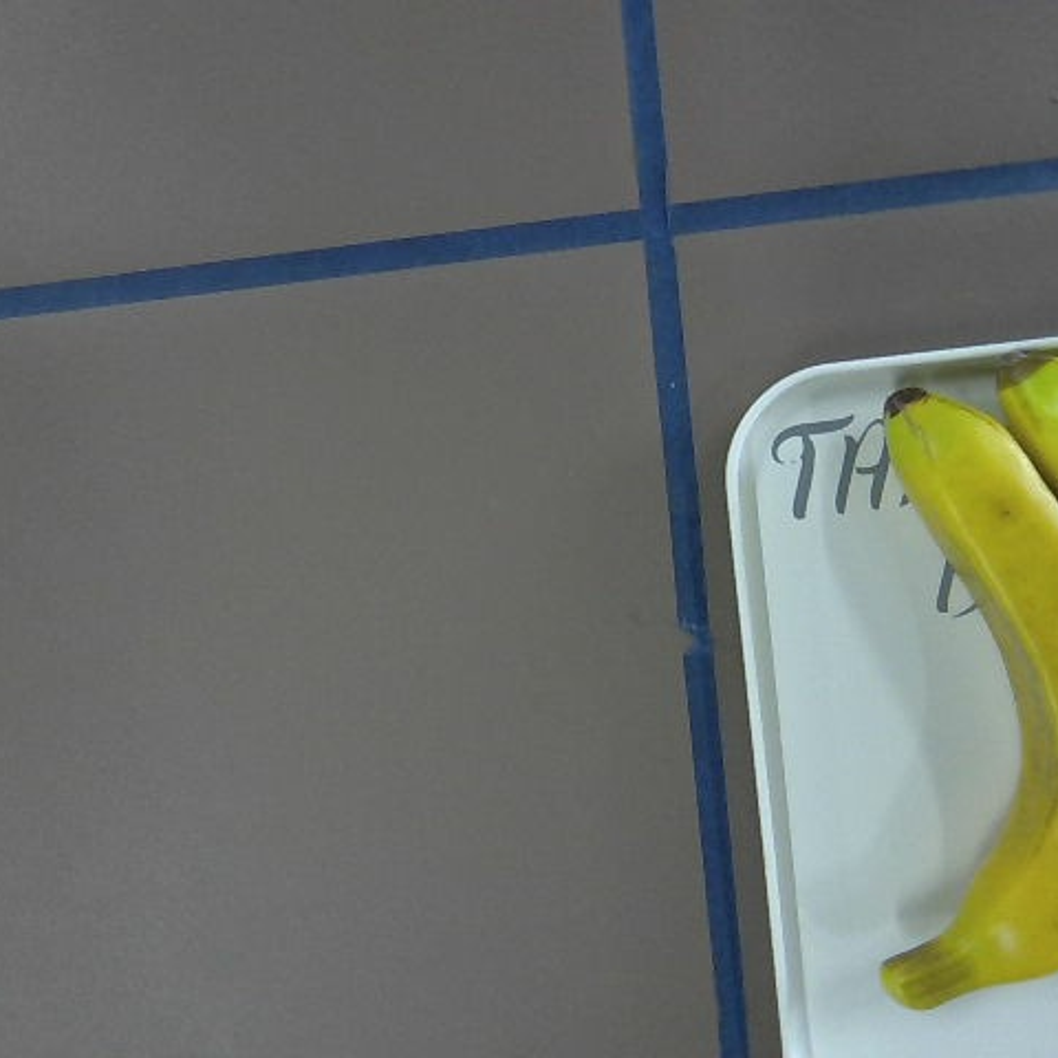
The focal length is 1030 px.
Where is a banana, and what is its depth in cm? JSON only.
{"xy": [1043, 682], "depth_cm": 30.4}
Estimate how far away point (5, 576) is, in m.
0.353
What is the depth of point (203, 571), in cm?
34.8
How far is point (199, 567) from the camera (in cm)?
34.8
